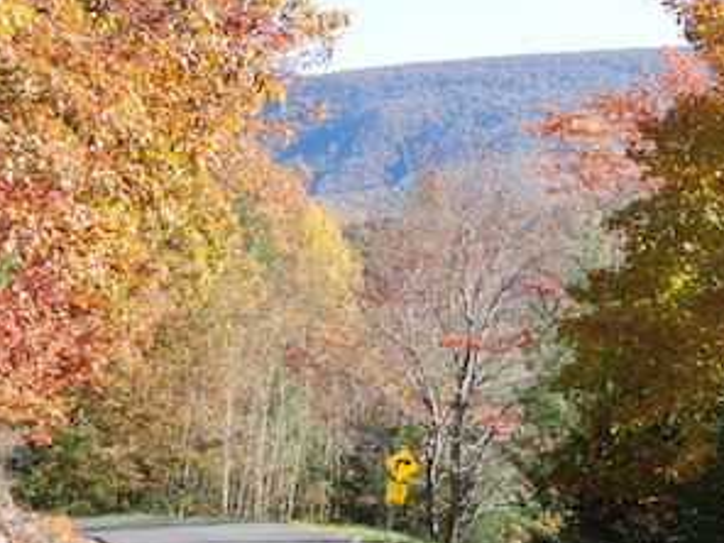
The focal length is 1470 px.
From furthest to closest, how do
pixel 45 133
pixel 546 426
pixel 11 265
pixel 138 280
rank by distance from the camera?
pixel 546 426
pixel 138 280
pixel 11 265
pixel 45 133

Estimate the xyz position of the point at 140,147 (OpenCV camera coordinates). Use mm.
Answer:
(-1757, -1008, 12245)

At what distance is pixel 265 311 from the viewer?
218 feet

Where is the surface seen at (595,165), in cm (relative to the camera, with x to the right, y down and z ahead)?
(597, -272, 3727)

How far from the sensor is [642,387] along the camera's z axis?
2312 cm

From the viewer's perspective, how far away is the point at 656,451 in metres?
23.2

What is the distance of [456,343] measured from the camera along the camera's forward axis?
37.1 m

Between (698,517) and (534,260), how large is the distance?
18.7m

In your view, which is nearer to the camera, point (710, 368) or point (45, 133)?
point (45, 133)

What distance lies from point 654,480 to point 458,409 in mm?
13377

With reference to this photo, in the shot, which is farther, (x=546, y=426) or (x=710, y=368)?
(x=546, y=426)

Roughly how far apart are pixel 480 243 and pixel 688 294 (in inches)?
651

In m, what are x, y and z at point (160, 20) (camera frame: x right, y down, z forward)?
(-1.66, -2.10, 12.59)

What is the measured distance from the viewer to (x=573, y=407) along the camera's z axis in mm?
30434

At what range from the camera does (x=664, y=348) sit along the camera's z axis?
21.6m

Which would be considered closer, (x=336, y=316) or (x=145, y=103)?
(x=145, y=103)

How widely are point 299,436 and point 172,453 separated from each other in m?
5.50

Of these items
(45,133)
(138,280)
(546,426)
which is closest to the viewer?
(45,133)

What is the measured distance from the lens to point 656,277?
22263 millimetres

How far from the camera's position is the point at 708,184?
21.6 m

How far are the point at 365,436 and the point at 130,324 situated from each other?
21.1 metres

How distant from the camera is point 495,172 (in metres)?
42.0

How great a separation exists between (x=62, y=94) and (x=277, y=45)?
719 centimetres
